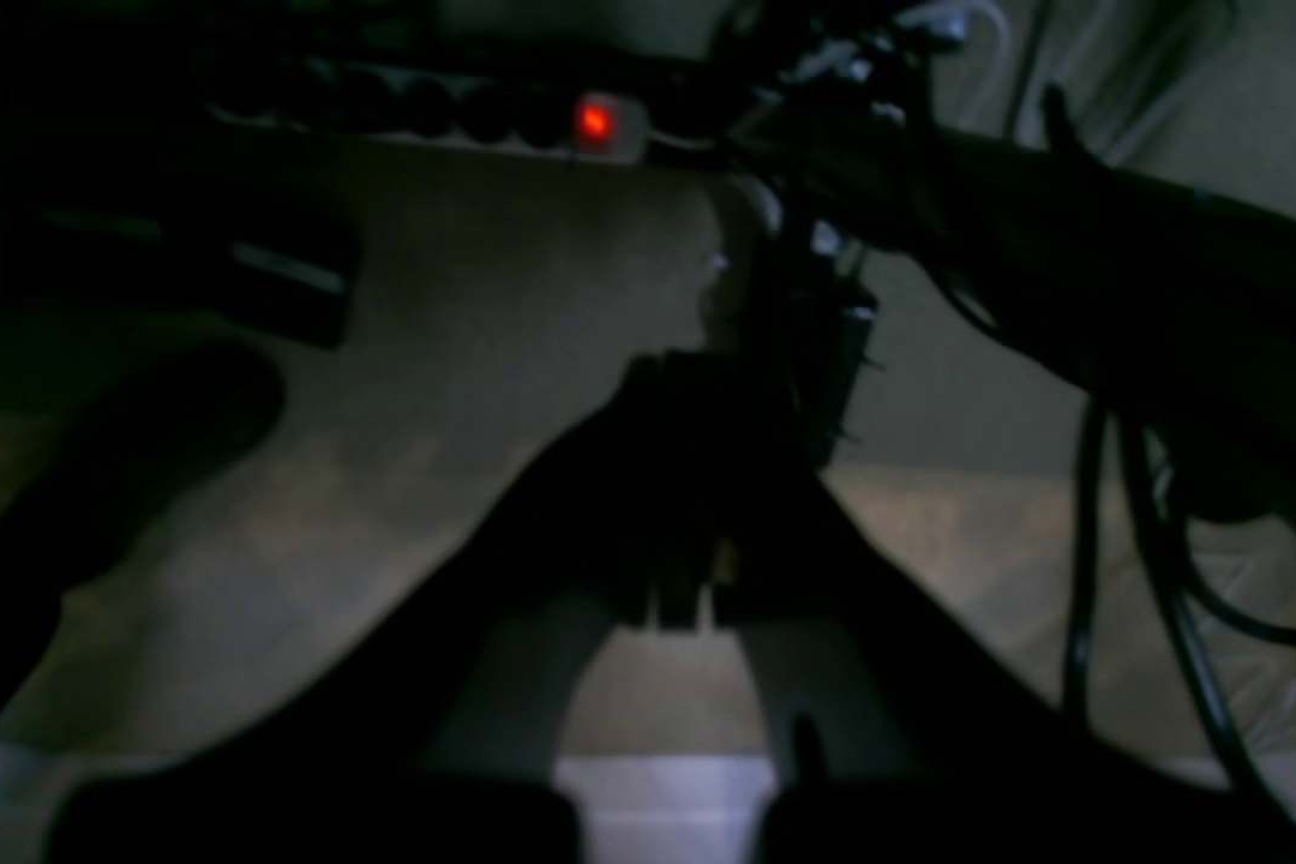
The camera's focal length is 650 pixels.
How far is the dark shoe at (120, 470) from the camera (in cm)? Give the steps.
Real span ~ 11.8 cm
Endpoints: (79, 421), (157, 514)
Apparent span = sqrt((157 - 79)**2 + (514 - 421)**2) = 121 px
Depth = focal length * real span / apparent span = 650 * 11.8 / 121 = 63.4 cm
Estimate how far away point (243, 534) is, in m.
0.760
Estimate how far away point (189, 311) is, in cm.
58.7
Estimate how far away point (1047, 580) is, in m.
0.977
